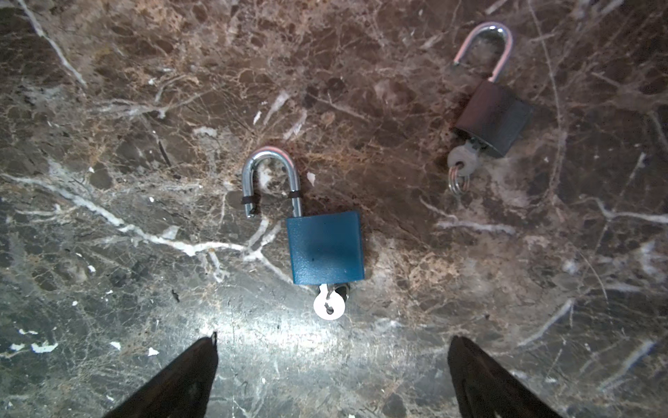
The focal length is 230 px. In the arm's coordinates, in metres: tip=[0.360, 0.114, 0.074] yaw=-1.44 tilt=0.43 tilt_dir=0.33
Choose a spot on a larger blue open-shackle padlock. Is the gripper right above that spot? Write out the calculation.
Larger blue open-shackle padlock: at (323, 237)
Spot straight below the gripper: (336, 297)
Gap right in the picture: about -0.007 m
Gap up in the picture: about 0.036 m
Picture right, in the arm's axes = (cos(yaw), sin(yaw)) = (cos(-1.44), sin(-1.44)) = (0.130, -0.991)
Picture up, in the arm's axes = (-sin(yaw), cos(yaw)) = (0.991, 0.130)
Move = gap right * picture right + gap up * picture up = -0.007 * (0.130, -0.991) + 0.036 * (0.991, 0.130) = (0.035, 0.012) m
Target = tip + move = (0.360, 0.114) + (0.035, 0.012) = (0.395, 0.126) m
Distance to move = sqrt(0.035^2 + 0.012^2) = 0.037 m
Lined up (within 0.02 m)? 0.037 >= 0.02, so no
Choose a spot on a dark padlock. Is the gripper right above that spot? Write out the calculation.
Dark padlock: at (495, 116)
Spot straight below the gripper: (336, 297)
Gap right in the picture: about 0.088 m
Gap up in the picture: about 0.099 m
Picture right, in the arm's axes = (cos(yaw), sin(yaw)) = (cos(-1.44), sin(-1.44)) = (0.130, -0.991)
Picture up, in the arm's axes = (-sin(yaw), cos(yaw)) = (0.991, 0.130)
Move = gap right * picture right + gap up * picture up = 0.088 * (0.130, -0.991) + 0.099 * (0.991, 0.130) = (0.110, -0.074) m
Target = tip + move = (0.360, 0.114) + (0.110, -0.074) = (0.470, 0.040) m
Distance to move = sqrt(0.110^2 + (-0.074)^2) = 0.133 m
Lined up (within 0.02 m)? 0.133 >= 0.02, so no
